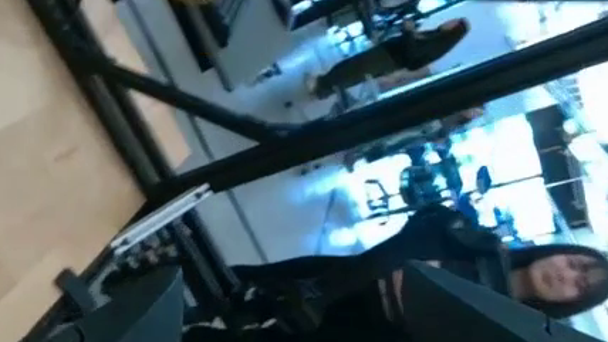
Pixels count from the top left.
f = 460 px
* **larger camera distance the spot at (428, 331) or the spot at (487, 185):** the spot at (487, 185)
* **camera proximity the spot at (455, 34) vs the spot at (249, 155):** the spot at (249, 155)
* **depth of the spot at (397, 64):** 412 centimetres
* **depth at the spot at (416, 67):** 428 centimetres
* **range to the spot at (223, 206):** 269 centimetres
